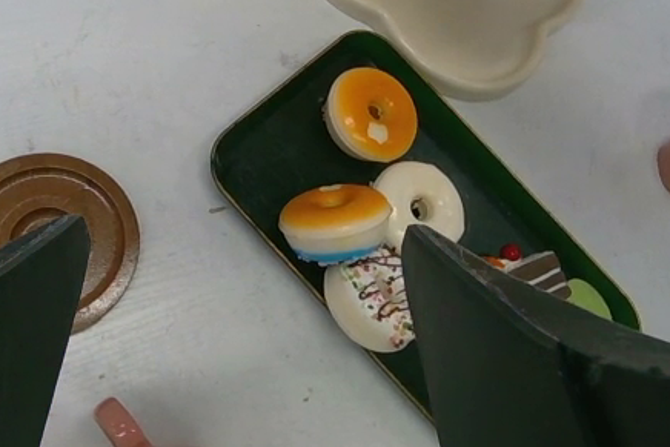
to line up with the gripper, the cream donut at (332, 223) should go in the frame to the left.
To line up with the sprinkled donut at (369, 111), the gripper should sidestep right.
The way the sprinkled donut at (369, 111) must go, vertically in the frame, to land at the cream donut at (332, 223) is down.
